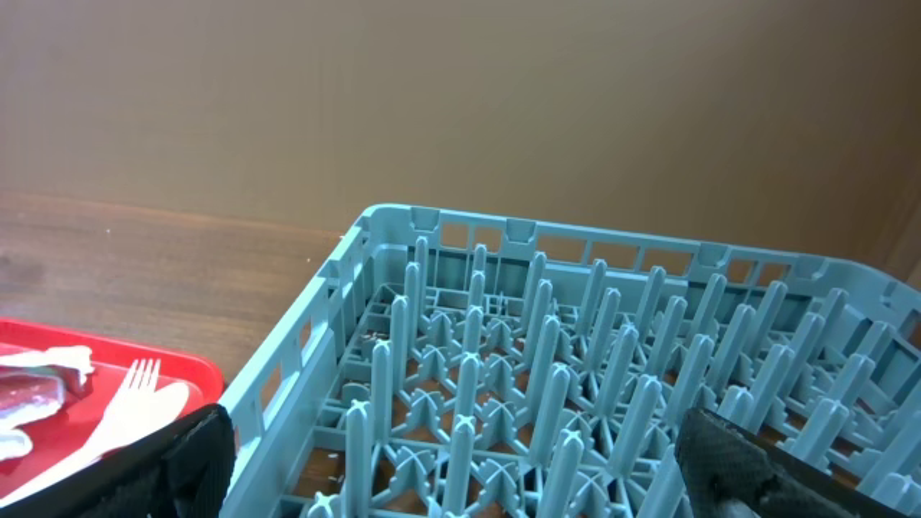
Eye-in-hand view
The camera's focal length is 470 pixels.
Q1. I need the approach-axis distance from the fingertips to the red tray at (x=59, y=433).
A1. approximately 15.2 cm

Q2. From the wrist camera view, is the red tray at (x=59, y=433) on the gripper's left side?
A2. yes

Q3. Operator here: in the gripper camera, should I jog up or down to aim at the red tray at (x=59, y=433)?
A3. down

